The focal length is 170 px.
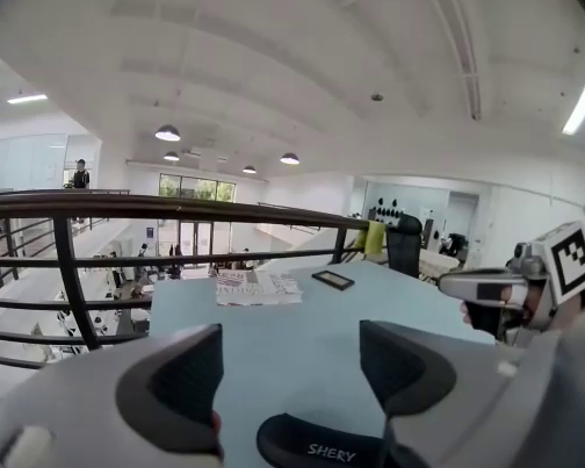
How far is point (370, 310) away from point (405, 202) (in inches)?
203.92

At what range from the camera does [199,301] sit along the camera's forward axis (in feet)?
1.366

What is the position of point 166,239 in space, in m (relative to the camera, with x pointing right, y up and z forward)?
(-4.929, -0.207, 5.982)

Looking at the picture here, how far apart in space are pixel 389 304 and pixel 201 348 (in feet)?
2.136

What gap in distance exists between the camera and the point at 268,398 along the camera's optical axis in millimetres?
202

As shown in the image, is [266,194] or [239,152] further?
[266,194]

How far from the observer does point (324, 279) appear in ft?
2.277

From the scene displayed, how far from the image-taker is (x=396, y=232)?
1.359 m

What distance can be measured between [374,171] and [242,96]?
3.529m

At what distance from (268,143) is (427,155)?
474.9cm

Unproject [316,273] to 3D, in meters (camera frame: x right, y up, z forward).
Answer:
(0.104, -0.172, 0.744)

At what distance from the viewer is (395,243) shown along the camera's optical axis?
1348mm

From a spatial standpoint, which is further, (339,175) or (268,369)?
(339,175)

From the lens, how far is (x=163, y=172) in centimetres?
532.2

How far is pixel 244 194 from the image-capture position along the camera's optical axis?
6.915 m

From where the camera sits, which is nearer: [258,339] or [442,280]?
[442,280]

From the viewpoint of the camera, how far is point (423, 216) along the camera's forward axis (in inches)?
164.13

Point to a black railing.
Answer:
(70, 211)

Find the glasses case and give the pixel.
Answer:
(324, 452)
